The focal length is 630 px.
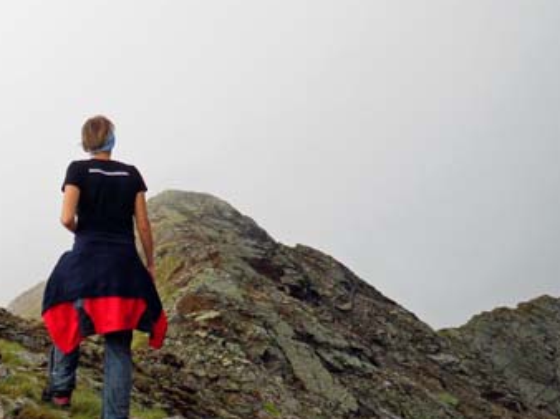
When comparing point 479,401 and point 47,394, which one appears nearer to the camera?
point 47,394

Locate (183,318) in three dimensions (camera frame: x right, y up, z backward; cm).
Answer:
(-301, -354, -2026)

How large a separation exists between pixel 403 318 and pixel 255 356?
1502 centimetres

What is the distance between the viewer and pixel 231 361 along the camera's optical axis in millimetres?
17470

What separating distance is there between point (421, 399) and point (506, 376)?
25.2 metres

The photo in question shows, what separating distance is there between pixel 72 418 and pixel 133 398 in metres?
2.60

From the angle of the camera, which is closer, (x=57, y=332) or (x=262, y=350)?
(x=57, y=332)

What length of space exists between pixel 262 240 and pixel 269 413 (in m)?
18.3

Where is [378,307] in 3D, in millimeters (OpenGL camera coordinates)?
(5122, -5103, -31571)

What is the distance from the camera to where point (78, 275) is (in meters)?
8.23

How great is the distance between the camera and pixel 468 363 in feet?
102

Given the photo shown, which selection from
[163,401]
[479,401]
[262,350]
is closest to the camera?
[163,401]

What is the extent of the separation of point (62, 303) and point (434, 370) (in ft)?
74.9

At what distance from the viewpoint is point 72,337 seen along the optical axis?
27.4 ft

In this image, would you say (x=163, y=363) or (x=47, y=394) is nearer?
(x=47, y=394)

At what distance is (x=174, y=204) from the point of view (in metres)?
35.0

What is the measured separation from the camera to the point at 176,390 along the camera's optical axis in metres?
13.4

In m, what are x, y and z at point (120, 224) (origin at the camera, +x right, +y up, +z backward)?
(-2.04, -0.22, -8.44)

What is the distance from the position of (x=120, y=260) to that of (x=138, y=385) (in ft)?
17.0

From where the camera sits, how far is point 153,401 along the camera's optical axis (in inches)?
464

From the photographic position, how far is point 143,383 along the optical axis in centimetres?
1276

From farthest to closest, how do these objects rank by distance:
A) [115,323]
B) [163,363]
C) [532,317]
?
[532,317] > [163,363] > [115,323]

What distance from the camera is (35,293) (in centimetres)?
4492
